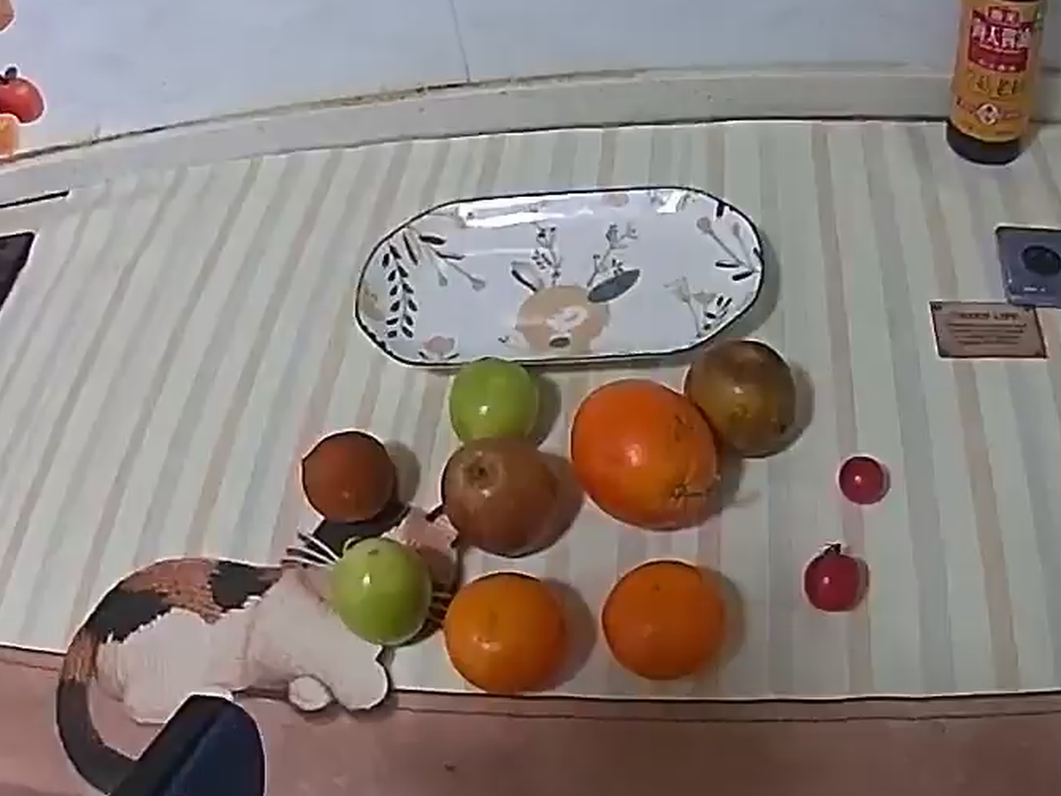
Q1. To widen the gap between the green apple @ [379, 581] and the dark reddish fruit @ [830, 581] by moving only the green apple, should it be shoved right or left in the image?
[A] left
[B] right
A1. A

Q2. To pass between the large orange @ [644, 452] and the dark reddish fruit @ [830, 581] without going around either, which side of the large orange @ [644, 452] should the fingers skim past, right or left?
[A] right
[B] left
A2. A

Q3. Which would a vertical shutter slit moving right-to-left across the frame expose last, the large orange @ [644, 452] or the green apple?
[A] the green apple
[B] the large orange
A3. A

